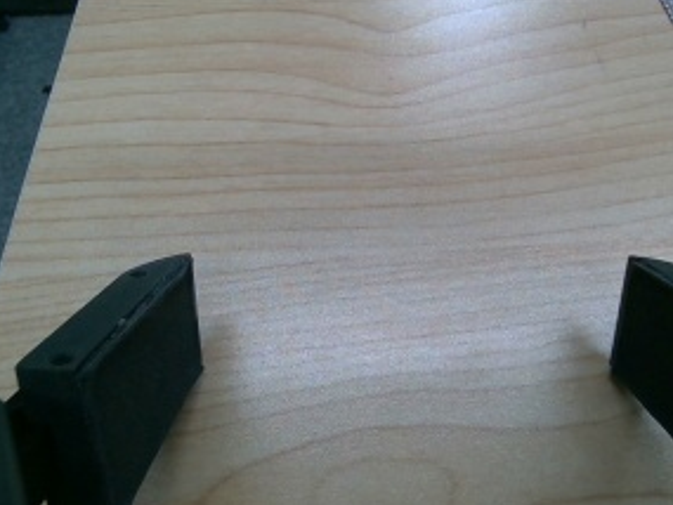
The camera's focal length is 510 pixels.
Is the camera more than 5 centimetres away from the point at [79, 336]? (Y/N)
Y
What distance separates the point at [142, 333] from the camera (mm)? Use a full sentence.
The distance between the lens and the point at [142, 333] is 71 millimetres.
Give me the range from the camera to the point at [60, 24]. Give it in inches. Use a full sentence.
Relative to the camera, the point at [60, 24] sits at a depth of 40.0 inches.
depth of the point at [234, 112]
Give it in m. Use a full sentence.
Seen from the camera, the point at [234, 112] lies at a depth of 0.133 metres.
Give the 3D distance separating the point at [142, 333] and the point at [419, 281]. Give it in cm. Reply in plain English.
Straight-line distance, the point at [142, 333] to the point at [419, 281]: 5.7 centimetres.
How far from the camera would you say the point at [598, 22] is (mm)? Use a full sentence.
The distance from the camera to the point at [598, 22] is 145 millimetres.
